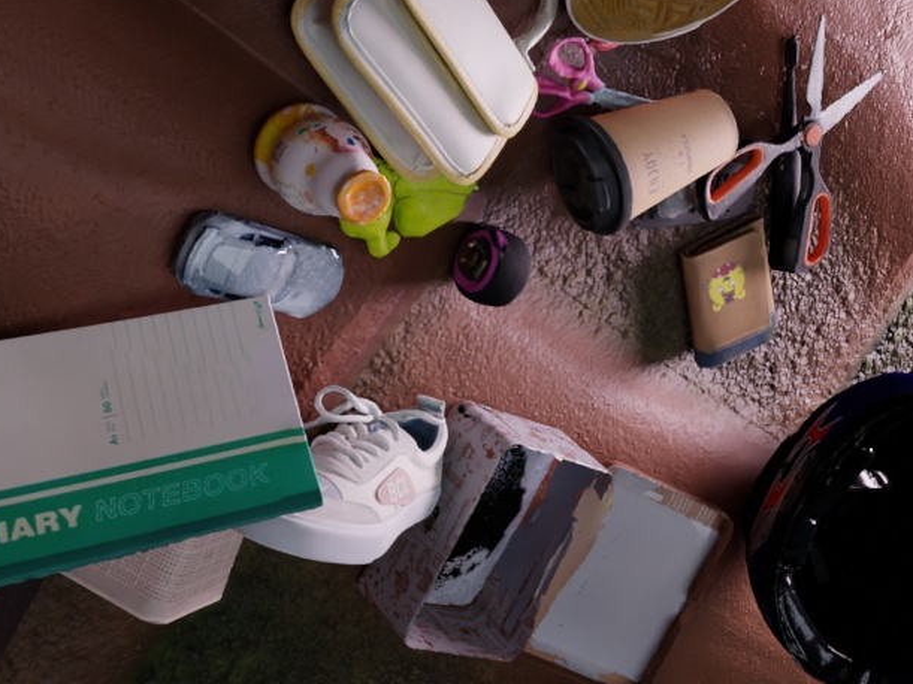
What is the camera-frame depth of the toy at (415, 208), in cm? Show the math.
Opposite edges: (339, 227), (474, 185)
True size across the line of sight: about 9.8 cm
Apparent size = sqrt((474 - 339)^2 + (227 - 185)^2) = 141 px
Focal length: about 1370 px
Depth = focal length * true size / apparent size = 1370 * 9.8 / 141 = 95.2 cm
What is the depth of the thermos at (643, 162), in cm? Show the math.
Opposite edges: (554, 181), (738, 143)
True size across the line of sight: about 14.2 cm
Apparent size = sqrt((738 - 554)^2 + (181 - 143)^2) = 188 px
Depth = focal length * true size / apparent size = 1370 * 14.2 / 188 = 103.5 cm
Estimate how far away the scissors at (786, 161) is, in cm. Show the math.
Opposite edges: (826, 32), (698, 204)
True size across the line of sight: about 18.0 cm
Apparent size = sqrt((826 - 698)^2 + (204 - 32)^2) = 214 px
Depth = focal length * true size / apparent size = 1370 * 18.0 / 214 = 115.2 cm
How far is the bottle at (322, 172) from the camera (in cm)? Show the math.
Opposite edges: (254, 167), (377, 167)
True size across the line of sight: about 7.7 cm
Apparent size = 377 - 254 = 123 px
Depth = focal length * true size / apparent size = 1370 * 7.7 / 123 = 85.8 cm
